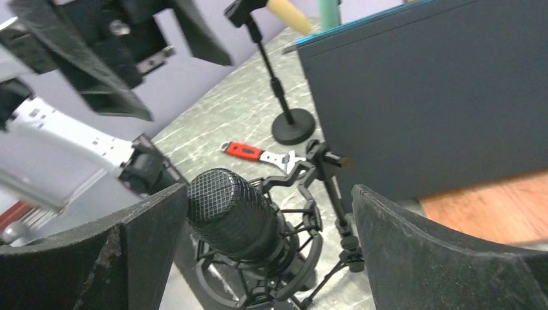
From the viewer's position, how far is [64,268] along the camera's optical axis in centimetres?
6.5

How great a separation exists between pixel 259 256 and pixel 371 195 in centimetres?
8.7

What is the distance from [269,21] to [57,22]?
2.926 ft

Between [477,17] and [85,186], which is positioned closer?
[477,17]

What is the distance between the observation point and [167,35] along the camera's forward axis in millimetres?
799

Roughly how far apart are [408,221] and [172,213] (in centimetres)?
9.9

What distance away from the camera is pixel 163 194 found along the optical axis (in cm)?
12.5

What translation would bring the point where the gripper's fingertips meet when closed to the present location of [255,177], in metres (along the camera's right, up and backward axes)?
(-0.047, -0.036, -0.484)

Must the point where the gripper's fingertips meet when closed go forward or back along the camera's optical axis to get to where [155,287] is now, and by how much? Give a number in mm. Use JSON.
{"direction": "back", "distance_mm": 38}

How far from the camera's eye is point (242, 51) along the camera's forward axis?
98.3 centimetres

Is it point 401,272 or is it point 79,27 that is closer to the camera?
point 401,272

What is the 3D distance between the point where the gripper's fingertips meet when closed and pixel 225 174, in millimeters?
26

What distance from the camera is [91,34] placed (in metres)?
0.253

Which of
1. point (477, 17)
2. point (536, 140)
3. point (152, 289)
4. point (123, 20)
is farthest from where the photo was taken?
point (536, 140)

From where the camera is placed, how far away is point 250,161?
2.195ft

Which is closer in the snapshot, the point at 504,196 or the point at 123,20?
the point at 123,20

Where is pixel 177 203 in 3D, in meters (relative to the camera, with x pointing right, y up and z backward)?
(-0.049, -0.024, -0.134)

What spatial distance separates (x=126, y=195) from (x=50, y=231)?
0.234 metres

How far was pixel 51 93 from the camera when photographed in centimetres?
67.6

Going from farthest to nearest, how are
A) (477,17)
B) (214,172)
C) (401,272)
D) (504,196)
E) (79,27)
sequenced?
(504,196), (477,17), (79,27), (214,172), (401,272)

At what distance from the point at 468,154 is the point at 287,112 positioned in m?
0.361

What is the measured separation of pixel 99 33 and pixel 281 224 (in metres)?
0.241

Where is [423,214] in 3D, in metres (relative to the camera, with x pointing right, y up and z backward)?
(0.241, -0.102, -0.466)

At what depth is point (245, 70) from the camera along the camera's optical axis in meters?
0.921

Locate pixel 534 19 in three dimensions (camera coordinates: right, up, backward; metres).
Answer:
(0.303, 0.159, -0.329)

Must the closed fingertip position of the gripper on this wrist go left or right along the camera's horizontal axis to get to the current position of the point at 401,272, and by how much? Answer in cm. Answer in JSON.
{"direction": "right", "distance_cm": 4.4}

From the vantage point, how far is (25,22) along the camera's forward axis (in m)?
0.201
